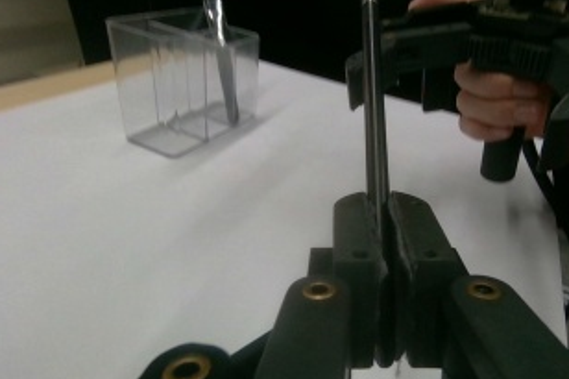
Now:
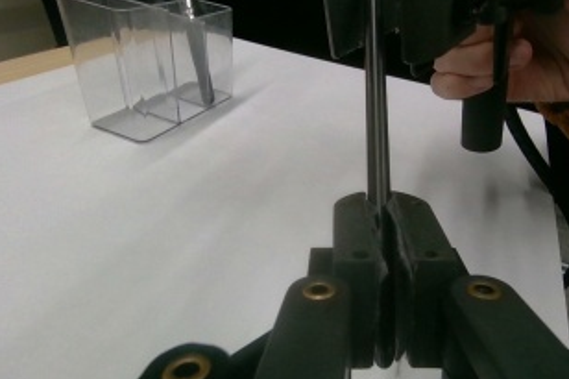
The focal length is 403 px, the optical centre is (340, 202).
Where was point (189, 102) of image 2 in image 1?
[216, 121]
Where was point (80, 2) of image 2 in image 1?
[128, 31]
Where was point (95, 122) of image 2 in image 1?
[130, 137]
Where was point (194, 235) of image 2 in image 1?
[220, 244]
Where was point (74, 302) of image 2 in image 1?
[113, 299]
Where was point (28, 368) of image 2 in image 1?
[75, 356]
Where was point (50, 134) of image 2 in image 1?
[89, 145]
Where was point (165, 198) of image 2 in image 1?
[193, 209]
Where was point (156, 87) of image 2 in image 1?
[186, 106]
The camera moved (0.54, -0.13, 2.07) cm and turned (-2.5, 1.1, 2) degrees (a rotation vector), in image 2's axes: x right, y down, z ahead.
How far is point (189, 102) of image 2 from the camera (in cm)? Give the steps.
Match in image 1: (216, 121)
Lens distortion: small
With the camera's turn undone = (216, 121) rotated by (2.5, -1.1, -2) degrees = (203, 107)
Disparity in x = 203 - 189 = 14 px
Pixels from centre = 203 - 340 = -137 px
Depth = (focal length * move right - pixels from centre * move ahead) / disparity = (403 * 0.54 - (-137) * 2.07) / 14 = (217.62 - (-283.59)) / 14 = 501.21 / 14 = 35.8 cm
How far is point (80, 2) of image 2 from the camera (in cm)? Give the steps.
Match in image 1: (128, 31)
Lens distortion: small
With the camera's turn undone = (128, 31) rotated by (2.5, -1.1, -2) degrees = (107, 16)
Disparity in x = 107 - 80 = 27 px
Pixels from centre = 107 - 340 = -233 px
Depth = (focal length * move right - pixels from centre * move ahead) / disparity = (403 * 0.54 - (-233) * 2.07) / 27 = (217.62 - (-482.31)) / 27 = 699.93 / 27 = 25.9 cm
